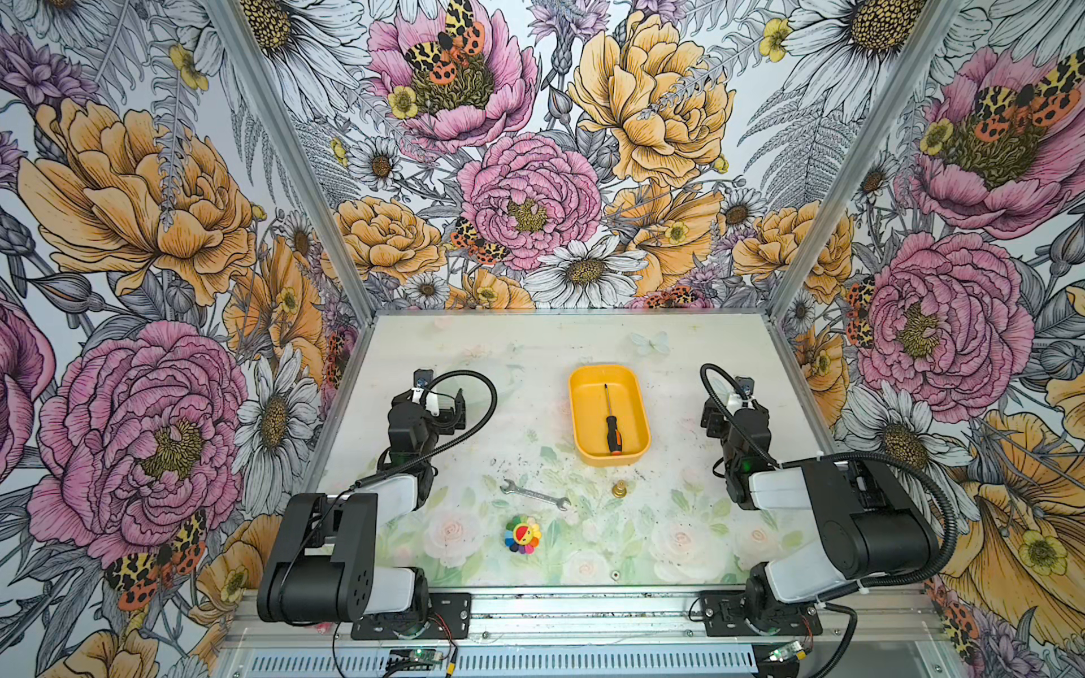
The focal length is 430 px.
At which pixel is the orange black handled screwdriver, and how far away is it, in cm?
(615, 441), 94.5 cm
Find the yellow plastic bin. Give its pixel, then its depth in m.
(627, 396), 1.056 m
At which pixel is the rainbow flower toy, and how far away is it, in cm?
(521, 531), 83.4 cm
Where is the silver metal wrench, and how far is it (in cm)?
(511, 489), 90.4 cm
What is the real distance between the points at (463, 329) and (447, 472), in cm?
43.6
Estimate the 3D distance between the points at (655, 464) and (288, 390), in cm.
80.6
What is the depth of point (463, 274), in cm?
118.4
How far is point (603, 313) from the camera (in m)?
1.280
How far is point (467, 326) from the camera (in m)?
1.224
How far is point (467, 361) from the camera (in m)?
1.125
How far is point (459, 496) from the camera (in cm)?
89.9
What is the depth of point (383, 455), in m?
0.713
